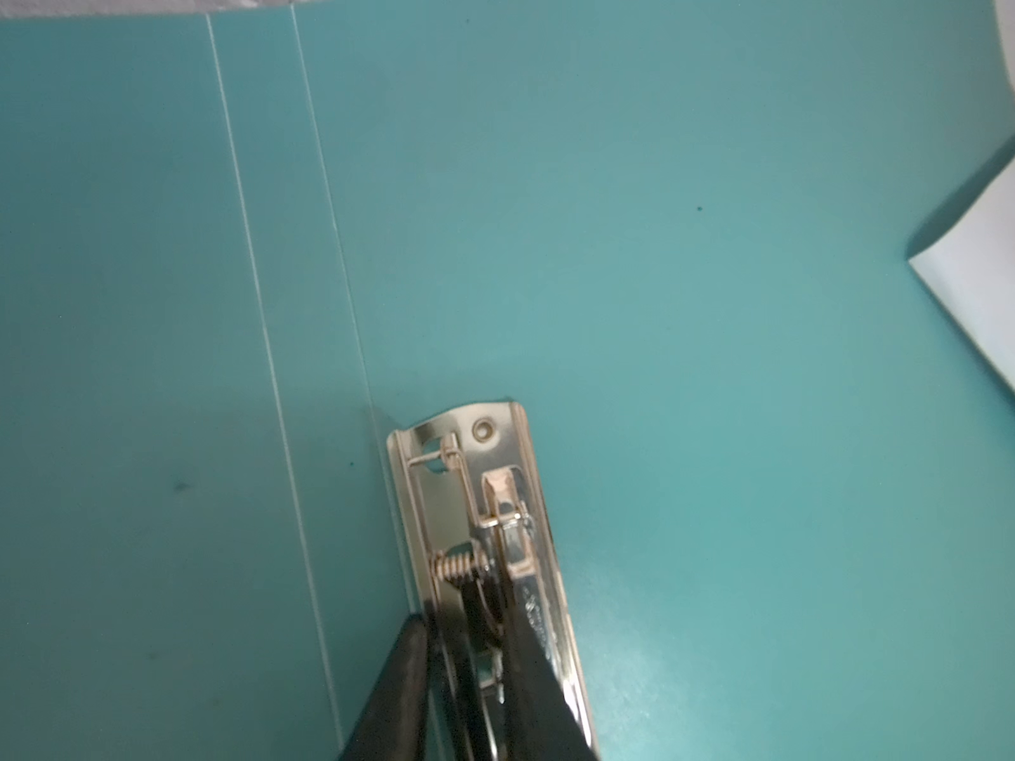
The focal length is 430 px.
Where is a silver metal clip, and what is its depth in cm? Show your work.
Location: (471, 498)
Endpoints: (421, 601), (558, 571)
Apparent span = √((558 - 421)² + (601 - 571)²) = 140 px
Real span ≈ 3.0 cm
Distance = focal length · real span / apparent span = 430 · 3.0 / 140 = 9.2 cm
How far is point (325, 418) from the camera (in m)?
0.098
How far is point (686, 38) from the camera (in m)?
0.129
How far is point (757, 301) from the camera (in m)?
0.121
